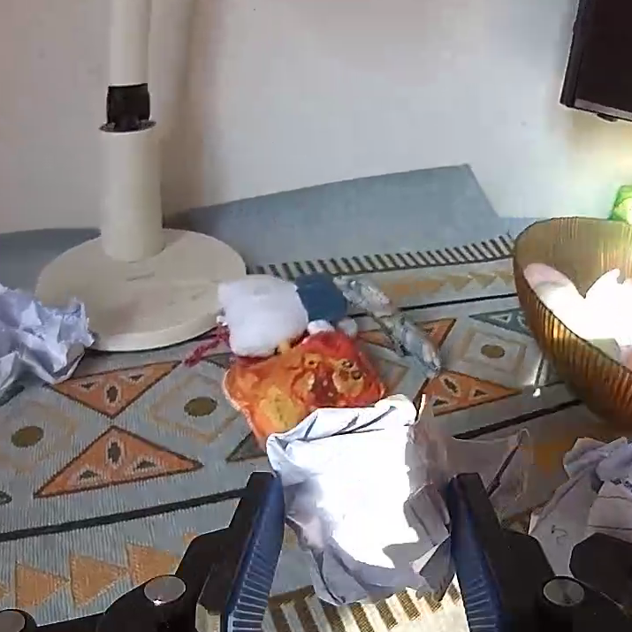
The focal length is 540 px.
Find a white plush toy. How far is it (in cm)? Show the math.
Position in the image: (264, 306)
Opposite edges: (223, 325), (302, 302)
Size in the image = sqrt((302 - 223)^2 + (325 - 302)^2) = 82 px
Physical size: about 4.9 cm
Depth = focal length * physical size / size in the image = 540 * 4.9 / 82 = 32.3 cm
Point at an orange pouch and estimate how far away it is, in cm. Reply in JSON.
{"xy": [305, 380], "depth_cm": 27.4}
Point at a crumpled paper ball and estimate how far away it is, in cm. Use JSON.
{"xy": [361, 498], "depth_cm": 11.5}
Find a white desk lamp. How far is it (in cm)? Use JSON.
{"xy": [141, 279], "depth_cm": 35.6}
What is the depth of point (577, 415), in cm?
32.0
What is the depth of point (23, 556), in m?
0.190
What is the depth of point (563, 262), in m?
0.404
